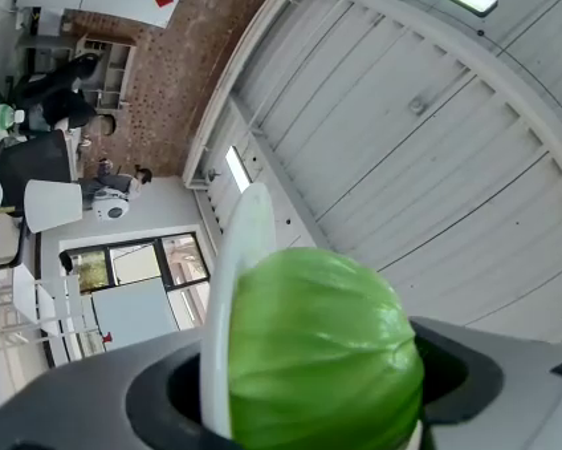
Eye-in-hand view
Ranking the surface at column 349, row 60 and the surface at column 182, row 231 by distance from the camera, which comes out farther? surface at column 182, row 231
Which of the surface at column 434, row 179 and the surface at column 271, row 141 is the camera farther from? surface at column 271, row 141
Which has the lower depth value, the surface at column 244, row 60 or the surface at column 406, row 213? surface at column 406, row 213
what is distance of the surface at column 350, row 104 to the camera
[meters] 1.58
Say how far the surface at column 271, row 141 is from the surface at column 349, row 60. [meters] 1.27
